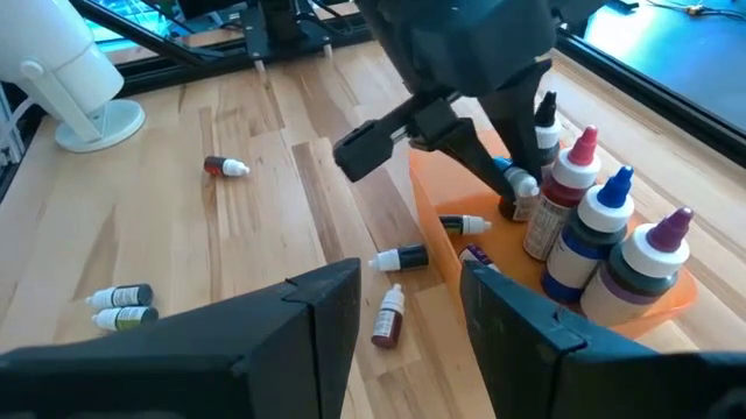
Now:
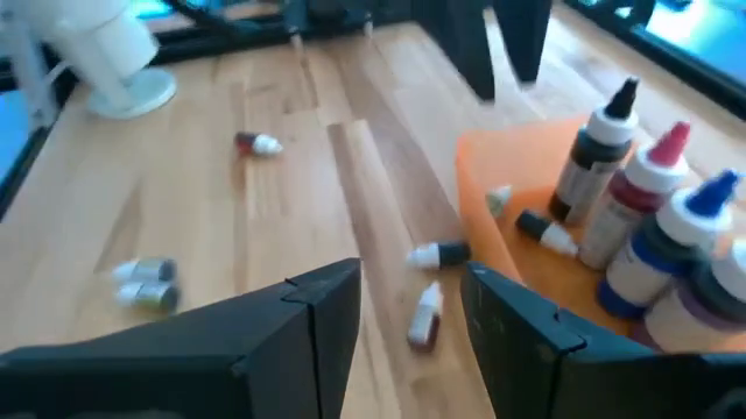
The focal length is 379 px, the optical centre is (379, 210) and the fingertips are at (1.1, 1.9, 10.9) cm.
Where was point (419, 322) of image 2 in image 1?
[383, 321]
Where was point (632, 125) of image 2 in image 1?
[557, 130]
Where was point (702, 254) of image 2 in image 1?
[614, 239]
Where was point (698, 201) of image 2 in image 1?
[606, 195]
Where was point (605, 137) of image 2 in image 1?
[537, 143]
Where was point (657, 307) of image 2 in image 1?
[588, 289]
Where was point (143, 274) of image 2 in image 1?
[120, 300]
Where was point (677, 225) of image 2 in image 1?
[593, 216]
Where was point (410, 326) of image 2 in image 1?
[375, 325]
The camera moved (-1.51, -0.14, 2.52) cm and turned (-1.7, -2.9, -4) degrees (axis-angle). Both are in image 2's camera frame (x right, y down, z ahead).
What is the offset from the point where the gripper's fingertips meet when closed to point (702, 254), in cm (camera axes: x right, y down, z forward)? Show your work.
In image 1: (614, 239)
Lens distortion: small
With the camera's turn undone = (614, 239) rotated by (1.7, 2.9, 4) degrees = (638, 246)
Parallax in x = 638 - 702 = -64 px
Pixels from centre = 638 - 379 = 259 px
Depth = (focal length × move right - pixels from centre × move ahead) / parallax = (379 × (-1.51) - 259 × 2.52) / (-64) = (-572.29 - 652.68) / (-64) = -1224.97 / (-64) = 19.1 cm
Right of the camera ≈ 16.5 cm
Down from the camera ≈ 2.2 cm
Offset = (right, down, depth) - fingertips = (16.5, 2.2, 19.1) - (1.1, 1.9, 10.9) = (15.4, 0.3, 8.2) cm
Would the fingertips close on that exact spot? no
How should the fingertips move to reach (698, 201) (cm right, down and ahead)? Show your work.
In image 1: (606, 195)
Lens distortion: small
With the camera's turn undone = (606, 195) rotated by (1.7, 2.9, 4) degrees = (634, 200)
Parallax in x = 634 - 698 = -64 px
Pixels from centre = 634 - 379 = 255 px
Depth = (focal length × move right - pixels from centre × move ahead) / parallax = (379 × (-1.51) - 255 × 2.52) / (-64) = (-572.29 - 642.6) / (-64) = -1214.89 / (-64) = 19.0 cm
Right of the camera ≈ 16.2 cm
Down from the camera ≈ -0.5 cm
Offset = (right, down, depth) - fingertips = (16.2, -0.5, 19.0) - (1.1, 1.9, 10.9) = (15.1, -2.4, 8.1) cm
Would the fingertips close on that exact spot? no
